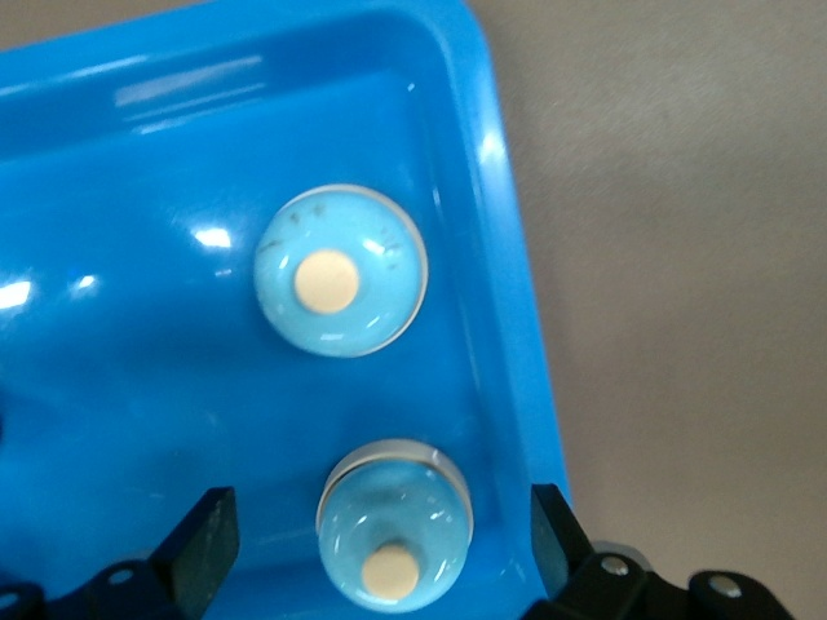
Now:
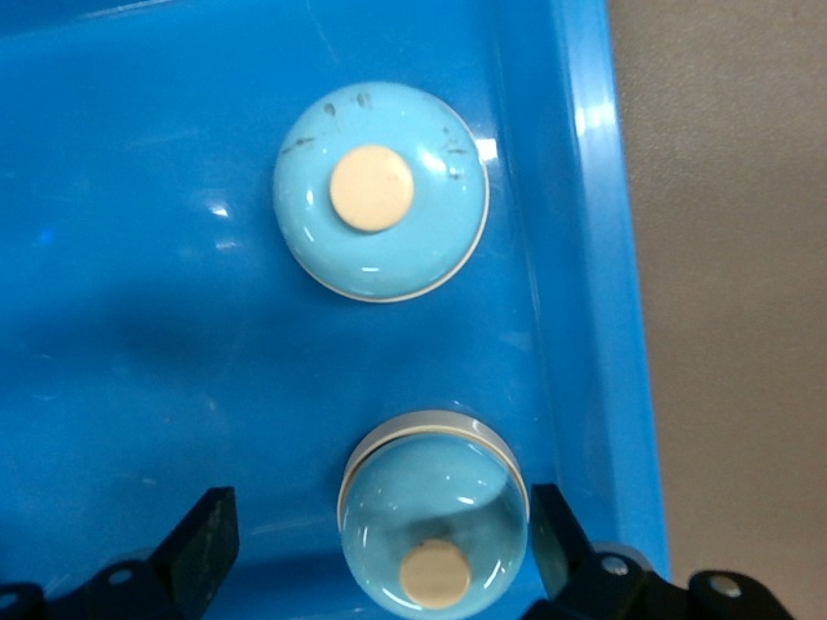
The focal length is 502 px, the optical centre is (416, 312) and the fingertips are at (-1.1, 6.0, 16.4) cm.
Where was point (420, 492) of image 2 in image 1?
[381, 507]
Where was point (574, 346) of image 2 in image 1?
[498, 388]
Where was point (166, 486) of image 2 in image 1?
[172, 499]
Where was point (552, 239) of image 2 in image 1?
[478, 303]
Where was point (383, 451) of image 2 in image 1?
[353, 474]
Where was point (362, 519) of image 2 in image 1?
[335, 530]
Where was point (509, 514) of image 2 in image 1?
[452, 523]
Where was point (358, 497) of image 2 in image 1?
[333, 512]
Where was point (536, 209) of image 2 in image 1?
[466, 277]
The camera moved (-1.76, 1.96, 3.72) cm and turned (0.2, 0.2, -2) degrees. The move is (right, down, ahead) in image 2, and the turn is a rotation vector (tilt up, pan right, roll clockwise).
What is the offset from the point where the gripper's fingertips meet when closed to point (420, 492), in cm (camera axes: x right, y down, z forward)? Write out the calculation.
Same point in image 1: (381, 507)
Lens distortion: small
Without the rotation = (381, 507) rotated by (-0.2, -0.2, 2) degrees = (372, 508)
Parallax in x = 372 - 420 = -48 px
Pixels from centre = 372 - 416 = -44 px
Depth = (focal length × move right - pixels from centre × move ahead) / parallax = (502 × (-1.76) - (-44) × 3.72) / (-48) = (-883.52 - (-163.68)) / (-48) = -719.84 / (-48) = 15.0 cm
Right of the camera = (x - centre x) × depth / focal length = (420 - 416) × 15.0 / 502 = 0.1 cm
Down from the camera = (y - centre y) × depth / focal length = (492 - 312) × 15.0 / 502 = 5.4 cm
Offset = (right, down, depth) - fingertips = (0.1, 5.4, 15.0) - (-1.1, 6.0, 16.4) = (1.2, -0.6, -1.4) cm
If I closed now, would that point be between the fingertips? yes
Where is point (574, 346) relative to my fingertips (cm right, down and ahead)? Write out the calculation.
Same point in image 1: (498, 388)
Lens distortion: small
Without the rotation = (498, 388) rotated by (-0.2, -0.2, 2) degrees = (494, 393)
Parallax in x = 494 - 574 = -80 px
Pixels from centre = 494 - 416 = 78 px
Depth = (focal length × move right - pixels from centre × move ahead) / parallax = (502 × (-1.76) - 78 × 3.72) / (-80) = (-883.52 - 290.16) / (-80) = -1173.68 / (-80) = 14.7 cm
Right of the camera = (x - centre x) × depth / focal length = (574 - 416) × 14.7 / 502 = 4.6 cm
Down from the camera = (y - centre y) × depth / focal length = (346 - 312) × 14.7 / 502 = 1.0 cm
Offset = (right, down, depth) - fingertips = (4.6, 1.0, 14.7) - (-1.1, 6.0, 16.4) = (5.7, -5.0, -1.7) cm
If I closed now, would that point be between the fingertips? no
